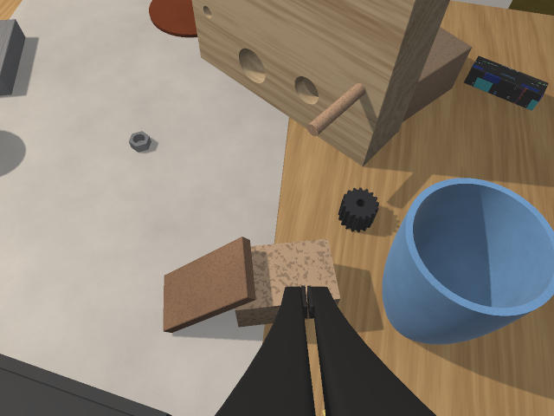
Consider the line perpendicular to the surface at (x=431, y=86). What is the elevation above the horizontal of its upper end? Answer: Roughly 0 deg.
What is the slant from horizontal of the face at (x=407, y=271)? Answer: Roughly 89 deg.
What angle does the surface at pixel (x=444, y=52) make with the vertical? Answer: Roughly 90 deg.
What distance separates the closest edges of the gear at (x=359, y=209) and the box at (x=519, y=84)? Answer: Roughly 0.192 metres.
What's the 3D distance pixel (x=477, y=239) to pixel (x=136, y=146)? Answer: Roughly 0.283 metres.
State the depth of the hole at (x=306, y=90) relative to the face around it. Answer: Roughly 0.012 metres.
